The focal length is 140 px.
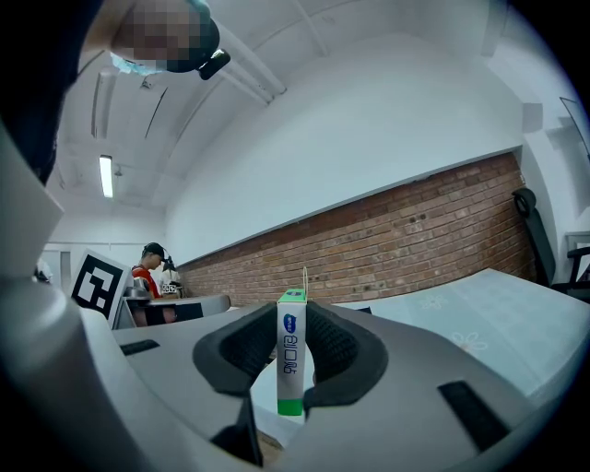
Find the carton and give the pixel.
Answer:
(292, 365)

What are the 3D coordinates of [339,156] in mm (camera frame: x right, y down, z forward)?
(292, -512, 818)

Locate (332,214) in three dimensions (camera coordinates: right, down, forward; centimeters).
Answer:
(26.9, -14.5, 97.6)

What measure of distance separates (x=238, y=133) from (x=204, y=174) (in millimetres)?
802

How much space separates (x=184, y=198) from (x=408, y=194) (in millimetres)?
3042

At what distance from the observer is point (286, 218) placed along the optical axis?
1001 millimetres

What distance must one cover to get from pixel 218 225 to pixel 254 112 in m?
1.366

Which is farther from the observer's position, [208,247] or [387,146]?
[208,247]

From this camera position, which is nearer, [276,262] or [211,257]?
[276,262]

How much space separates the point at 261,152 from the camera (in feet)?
3.807

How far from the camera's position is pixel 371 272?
827 millimetres

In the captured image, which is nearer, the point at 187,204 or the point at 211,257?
the point at 211,257

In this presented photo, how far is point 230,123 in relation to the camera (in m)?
1.498

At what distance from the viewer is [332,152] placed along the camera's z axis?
84.2cm

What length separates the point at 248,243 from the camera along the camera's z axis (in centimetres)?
137.9

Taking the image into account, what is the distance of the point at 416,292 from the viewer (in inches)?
26.58

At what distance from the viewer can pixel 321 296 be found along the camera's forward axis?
986 mm

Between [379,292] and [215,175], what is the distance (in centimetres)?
207.2
